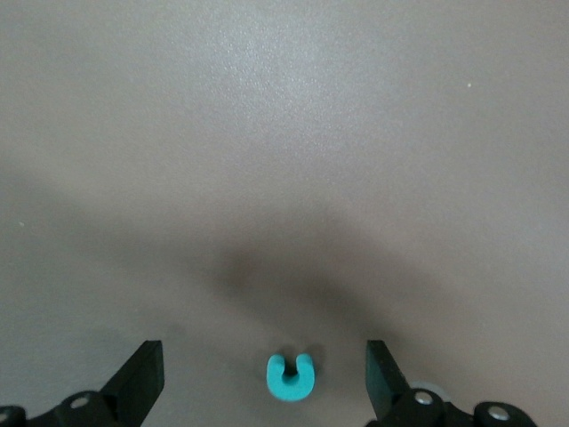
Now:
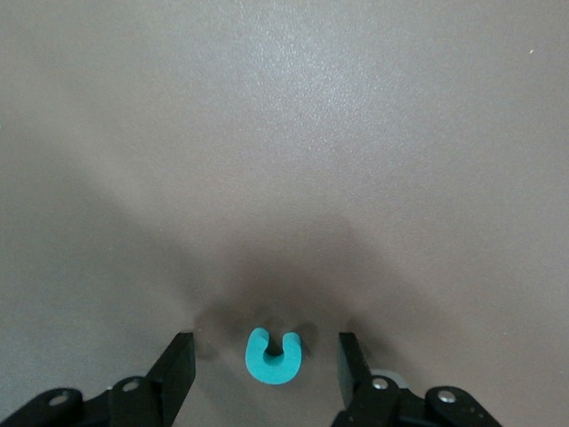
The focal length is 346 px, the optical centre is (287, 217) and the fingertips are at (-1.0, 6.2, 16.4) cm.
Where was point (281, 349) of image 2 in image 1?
[296, 369]
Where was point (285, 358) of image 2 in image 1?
[301, 377]
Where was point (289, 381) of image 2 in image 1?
[307, 394]
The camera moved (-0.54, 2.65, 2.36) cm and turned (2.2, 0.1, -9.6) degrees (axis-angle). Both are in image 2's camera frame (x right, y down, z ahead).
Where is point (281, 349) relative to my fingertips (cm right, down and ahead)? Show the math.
In image 1: (296, 369)
Lens distortion: small
With the camera's turn undone = (296, 369) rotated by (-2.2, -0.1, 9.6) degrees = (268, 384)
Shift in y = 384 - 349 = 35 px
Pixels from centre = 384 - 217 = 167 px
Depth = (focal length · move down - pixels from centre · move ahead) / shift = (346 · 2.65 - 167 · 2.36) / 35 = (916.9 - 394.12) / 35 = 522.78 / 35 = 14.9 cm
Right of the camera = (x - centre x) · depth / focal length = (281 - 287) · 14.9 / 346 = -0.3 cm
Down from the camera = (y - centre y) · depth / focal length = (349 - 217) · 14.9 / 346 = 5.7 cm
From the fingertips = (right, down, depth) - fingertips = (-0.3, 5.7, 14.9) - (-1.0, 6.2, 16.4) = (0.7, -0.5, -1.5) cm
Is that point where the fingertips would close? yes
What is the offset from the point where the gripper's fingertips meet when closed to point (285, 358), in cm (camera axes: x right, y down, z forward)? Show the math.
In image 1: (301, 377)
Lens distortion: small
With the camera's turn undone = (301, 377) rotated by (-2.2, -0.1, 9.6) degrees = (272, 393)
Shift in y = 393 - 358 = 35 px
Pixels from centre = 393 - 217 = 176 px
Depth = (focal length · move down - pixels from centre · move ahead) / shift = (346 · 2.65 - 176 · 2.36) / 35 = (916.9 - 415.36) / 35 = 501.54 / 35 = 14.3 cm
Right of the camera = (x - centre x) · depth / focal length = (285 - 287) · 14.3 / 346 = -0.1 cm
Down from the camera = (y - centre y) · depth / focal length = (358 - 217) · 14.3 / 346 = 5.8 cm
From the fingertips = (right, down, depth) - fingertips = (-0.1, 5.8, 14.3) - (-1.0, 6.2, 16.4) = (0.9, -0.4, -2.1) cm
Is that point where the fingertips would close? yes
